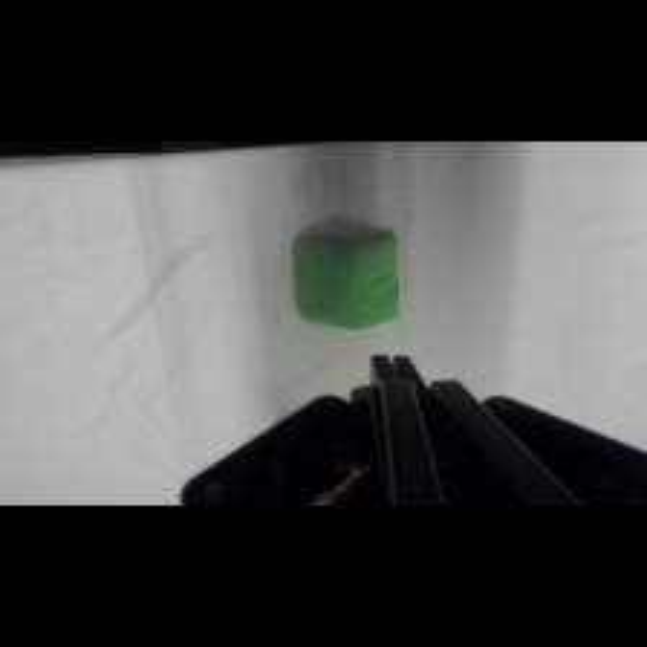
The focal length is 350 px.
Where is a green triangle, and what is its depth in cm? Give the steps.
Location: (345, 275)
Opposite edges: (345, 220), (345, 327)
Size in pixels = 327 - 220 = 107 px
Real size ≈ 10.2 cm
Distance from the camera = focal length × real size / size in pixels = 350 × 10.2 / 107 = 33.4 cm
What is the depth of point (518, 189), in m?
0.328
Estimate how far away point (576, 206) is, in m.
0.333
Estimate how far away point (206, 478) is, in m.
0.083
